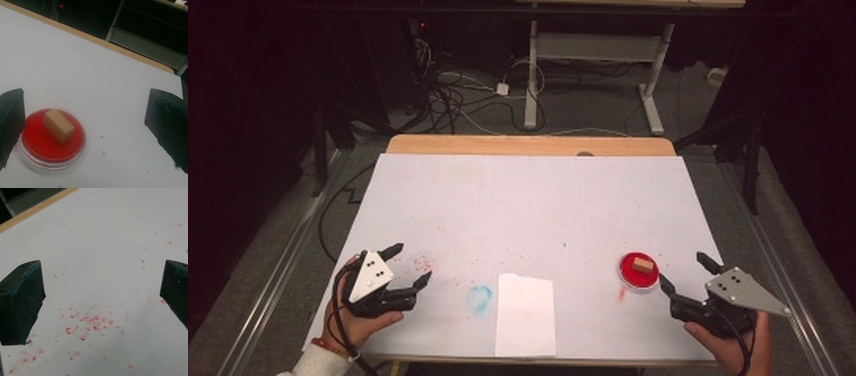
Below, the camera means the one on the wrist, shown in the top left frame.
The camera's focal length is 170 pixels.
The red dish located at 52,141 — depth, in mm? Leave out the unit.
195
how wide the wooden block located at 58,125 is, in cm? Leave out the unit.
2.4
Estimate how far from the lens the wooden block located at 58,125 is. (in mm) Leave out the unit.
184
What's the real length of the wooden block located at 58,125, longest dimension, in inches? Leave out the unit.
1.6
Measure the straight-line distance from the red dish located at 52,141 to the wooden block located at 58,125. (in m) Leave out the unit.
0.024
